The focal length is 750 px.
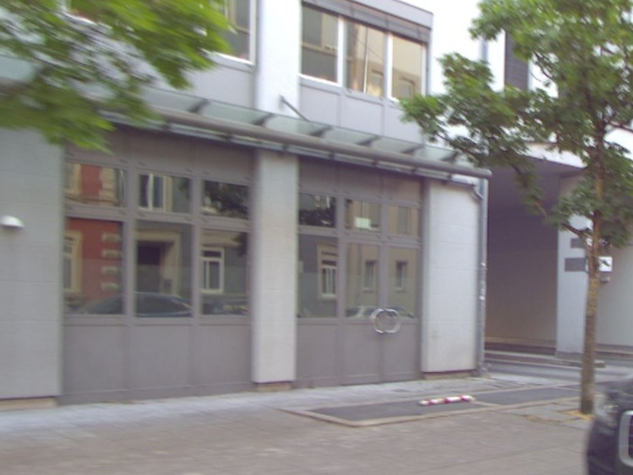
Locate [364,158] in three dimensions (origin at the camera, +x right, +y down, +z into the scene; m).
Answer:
(0.78, -1.19, 11.95)

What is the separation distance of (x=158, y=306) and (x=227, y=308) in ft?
3.39

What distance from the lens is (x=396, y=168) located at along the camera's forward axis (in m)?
12.7

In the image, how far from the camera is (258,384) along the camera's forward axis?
1097 centimetres

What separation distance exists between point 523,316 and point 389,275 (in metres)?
9.00

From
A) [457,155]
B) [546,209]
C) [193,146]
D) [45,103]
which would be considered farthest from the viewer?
[193,146]

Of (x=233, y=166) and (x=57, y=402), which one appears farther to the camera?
(x=233, y=166)

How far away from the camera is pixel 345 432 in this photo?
7.52 m

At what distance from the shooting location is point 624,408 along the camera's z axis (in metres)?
4.31

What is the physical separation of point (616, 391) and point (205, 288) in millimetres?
7049

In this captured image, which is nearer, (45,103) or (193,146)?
(45,103)

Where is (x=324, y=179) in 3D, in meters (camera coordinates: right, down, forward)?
(0.15, -0.86, 11.92)

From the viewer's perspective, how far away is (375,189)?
12.5 m

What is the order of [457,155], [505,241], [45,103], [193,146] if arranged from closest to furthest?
[45,103] → [457,155] → [193,146] → [505,241]

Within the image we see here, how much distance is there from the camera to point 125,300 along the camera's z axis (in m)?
9.95

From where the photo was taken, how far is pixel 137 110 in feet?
15.7

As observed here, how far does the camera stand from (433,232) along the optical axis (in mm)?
12997

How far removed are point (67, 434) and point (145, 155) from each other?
412cm

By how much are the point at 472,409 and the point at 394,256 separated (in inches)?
254

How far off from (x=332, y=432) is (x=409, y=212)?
26.4ft

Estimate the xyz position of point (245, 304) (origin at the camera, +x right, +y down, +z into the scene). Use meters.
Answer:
(-1.01, 0.94, 11.00)

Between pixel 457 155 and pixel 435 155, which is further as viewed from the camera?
pixel 435 155

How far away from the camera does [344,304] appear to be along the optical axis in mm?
11974
